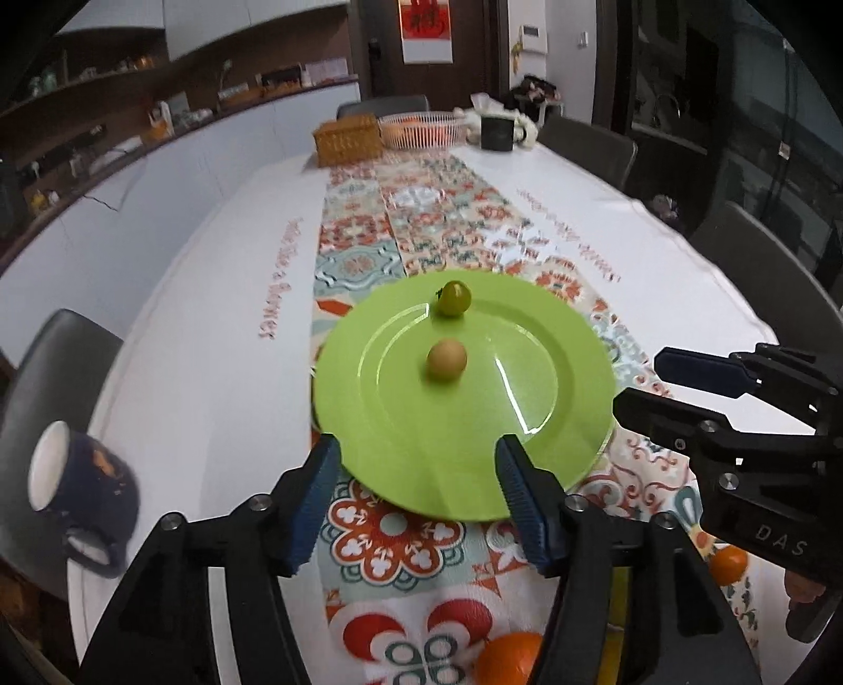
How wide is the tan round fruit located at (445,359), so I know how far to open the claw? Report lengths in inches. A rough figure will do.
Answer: It's about 1 in across.
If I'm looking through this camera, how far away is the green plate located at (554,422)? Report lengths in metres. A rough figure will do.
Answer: Approximately 0.20 m.
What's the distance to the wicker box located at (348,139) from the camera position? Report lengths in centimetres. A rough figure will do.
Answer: Its depth is about 62 cm.
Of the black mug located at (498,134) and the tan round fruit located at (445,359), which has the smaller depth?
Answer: Closer: the tan round fruit
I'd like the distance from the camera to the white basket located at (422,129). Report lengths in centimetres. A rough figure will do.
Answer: Approximately 66 cm.
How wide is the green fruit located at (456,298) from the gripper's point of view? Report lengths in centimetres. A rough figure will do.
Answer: About 3 cm.
